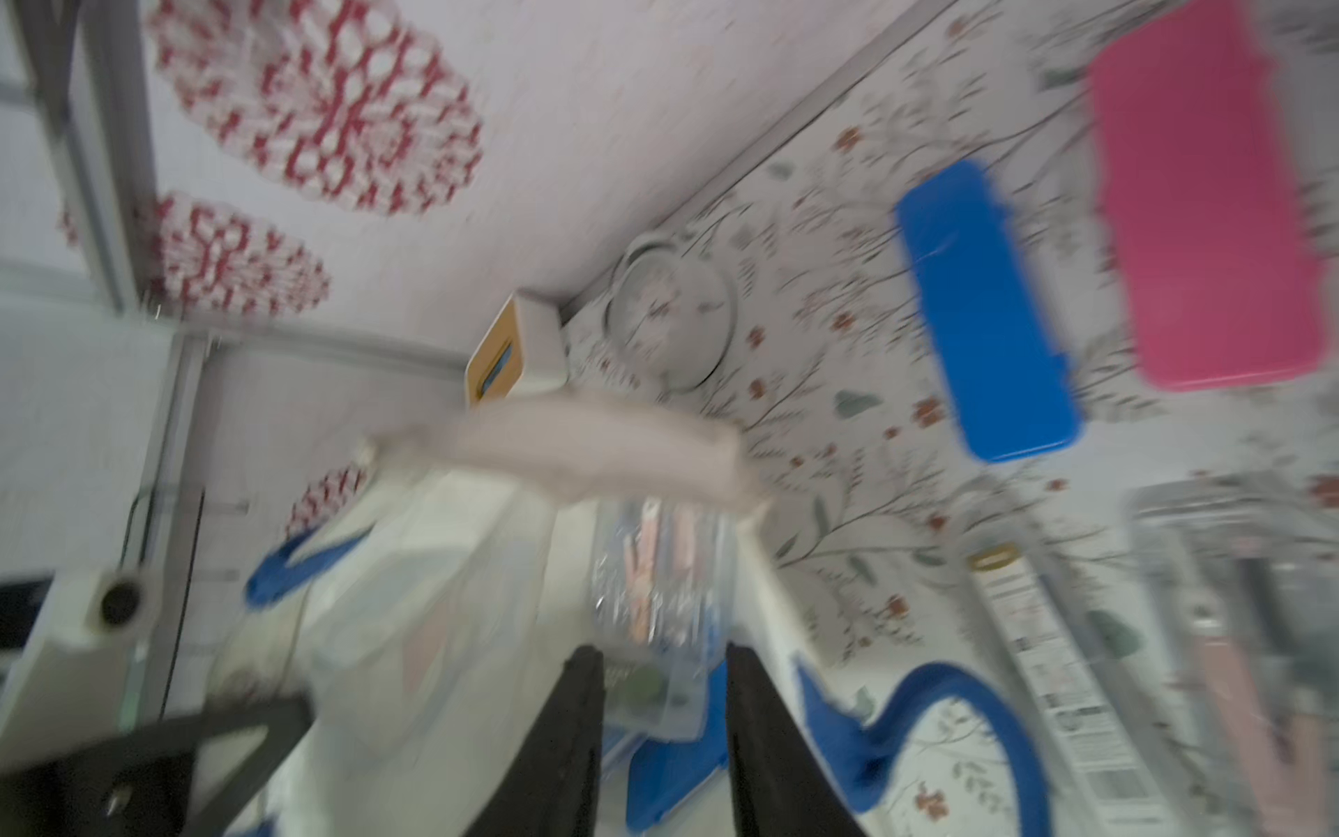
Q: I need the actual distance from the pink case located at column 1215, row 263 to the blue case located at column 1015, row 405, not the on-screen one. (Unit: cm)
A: Approximately 8.8 cm.
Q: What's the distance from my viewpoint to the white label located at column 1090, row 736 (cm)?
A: 20.6 cm.
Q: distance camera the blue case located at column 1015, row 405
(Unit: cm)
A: Around 24.2 cm.
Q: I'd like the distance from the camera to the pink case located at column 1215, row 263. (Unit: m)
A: 0.197 m.
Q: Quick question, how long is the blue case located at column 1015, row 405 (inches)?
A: Best guess, 6.4 in.
